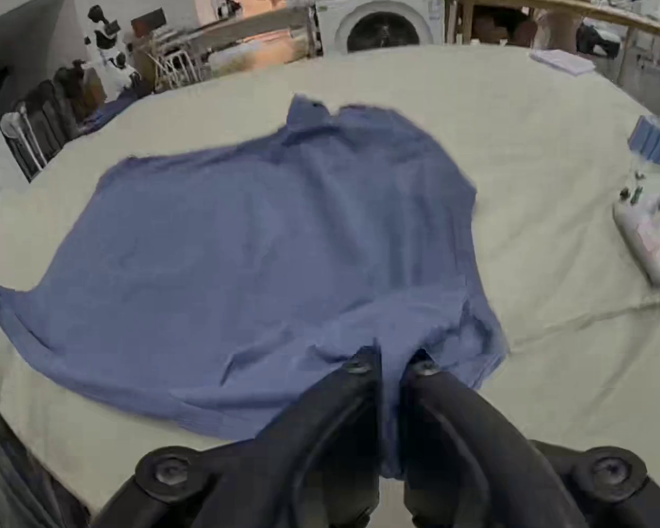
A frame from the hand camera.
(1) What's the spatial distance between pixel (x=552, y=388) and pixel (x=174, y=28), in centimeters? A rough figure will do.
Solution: About 670 cm.
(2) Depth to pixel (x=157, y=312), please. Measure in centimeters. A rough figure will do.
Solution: About 30 cm.
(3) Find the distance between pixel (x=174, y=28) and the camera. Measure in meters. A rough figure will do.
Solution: About 4.10 m.
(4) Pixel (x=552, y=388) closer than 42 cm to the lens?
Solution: Yes.
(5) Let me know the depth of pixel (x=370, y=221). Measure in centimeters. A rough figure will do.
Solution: About 30 cm.
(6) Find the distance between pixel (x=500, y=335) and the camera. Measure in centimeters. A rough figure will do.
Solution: About 20 cm.
